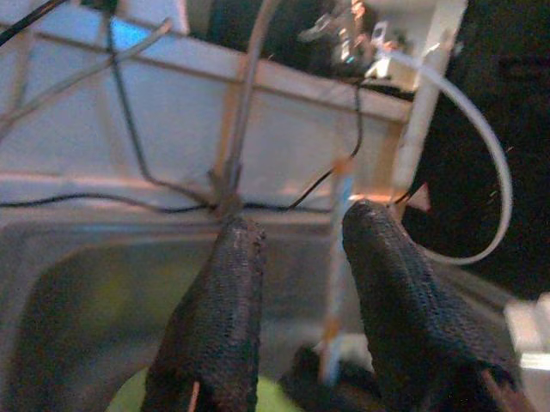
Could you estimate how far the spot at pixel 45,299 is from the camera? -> Approximately 12.2 inches.
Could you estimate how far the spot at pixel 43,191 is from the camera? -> Approximately 16.5 inches.
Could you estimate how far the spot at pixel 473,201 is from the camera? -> Approximately 19.8 inches.
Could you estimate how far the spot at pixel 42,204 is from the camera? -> Approximately 16.5 inches.
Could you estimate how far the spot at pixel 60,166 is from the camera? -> Approximately 16.8 inches.
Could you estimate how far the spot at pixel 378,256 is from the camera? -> Approximately 3.0 inches.
